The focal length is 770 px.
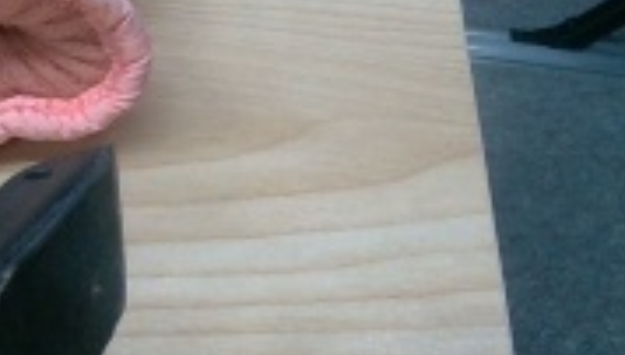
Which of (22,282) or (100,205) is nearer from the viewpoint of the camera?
(22,282)

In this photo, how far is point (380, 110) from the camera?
193 mm

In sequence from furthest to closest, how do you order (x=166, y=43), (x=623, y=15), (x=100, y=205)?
1. (x=623, y=15)
2. (x=166, y=43)
3. (x=100, y=205)

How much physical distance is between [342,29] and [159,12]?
0.170 ft

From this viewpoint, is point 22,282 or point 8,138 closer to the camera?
point 22,282

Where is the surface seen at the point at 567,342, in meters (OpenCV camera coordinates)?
(0.295, 0.191, 0.876)

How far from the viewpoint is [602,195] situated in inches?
41.11

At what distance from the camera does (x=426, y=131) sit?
18.8 centimetres

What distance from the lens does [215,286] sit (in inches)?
5.95

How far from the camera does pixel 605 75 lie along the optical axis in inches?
48.94

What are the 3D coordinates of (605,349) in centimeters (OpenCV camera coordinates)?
(33.9, 19.8, 87.1)

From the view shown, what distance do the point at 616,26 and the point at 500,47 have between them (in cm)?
18.9

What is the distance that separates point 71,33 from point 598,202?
39.02 inches

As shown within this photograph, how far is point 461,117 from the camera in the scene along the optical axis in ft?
0.633

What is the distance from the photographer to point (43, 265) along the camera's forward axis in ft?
0.251

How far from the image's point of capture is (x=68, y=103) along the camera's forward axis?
0.162 metres

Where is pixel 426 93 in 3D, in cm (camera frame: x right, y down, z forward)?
(3.0, -2.2, 19.9)

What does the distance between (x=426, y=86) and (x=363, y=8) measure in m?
0.039

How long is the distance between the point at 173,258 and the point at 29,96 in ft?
0.150

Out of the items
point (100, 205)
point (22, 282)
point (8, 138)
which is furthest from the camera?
point (8, 138)

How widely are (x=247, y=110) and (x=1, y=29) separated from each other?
5.9 cm

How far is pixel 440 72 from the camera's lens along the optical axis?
0.206 meters

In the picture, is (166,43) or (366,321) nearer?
(366,321)
